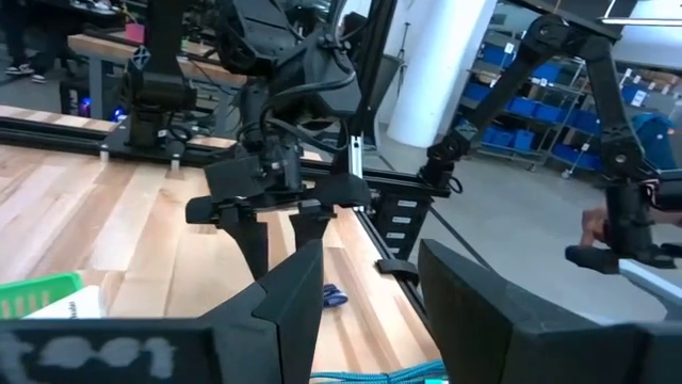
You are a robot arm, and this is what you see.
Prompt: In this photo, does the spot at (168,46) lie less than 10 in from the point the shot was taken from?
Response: No.

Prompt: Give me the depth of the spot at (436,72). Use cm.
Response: About 409.0 cm.

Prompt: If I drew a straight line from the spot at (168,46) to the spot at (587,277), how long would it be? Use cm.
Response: Looks like 320.5 cm.

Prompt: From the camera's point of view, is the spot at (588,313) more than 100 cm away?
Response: Yes.

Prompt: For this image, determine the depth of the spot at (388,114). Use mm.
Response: I'd estimate 4600 mm.

